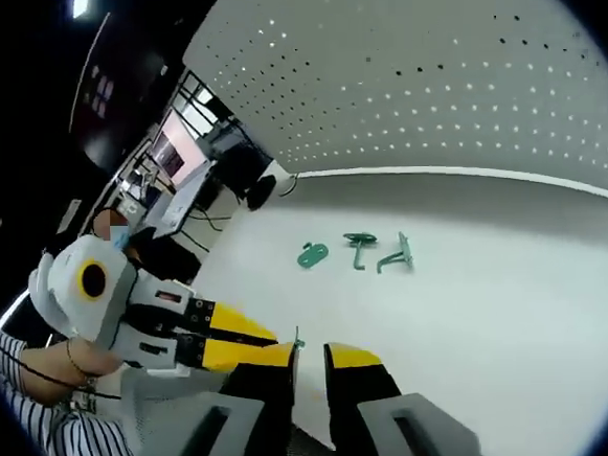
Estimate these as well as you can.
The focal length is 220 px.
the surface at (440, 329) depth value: 6.4 in
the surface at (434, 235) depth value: 8.9 in
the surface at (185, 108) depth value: 161.6 in
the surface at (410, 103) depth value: 8.2 in
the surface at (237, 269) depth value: 16.6 in
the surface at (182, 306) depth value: 5.4 in
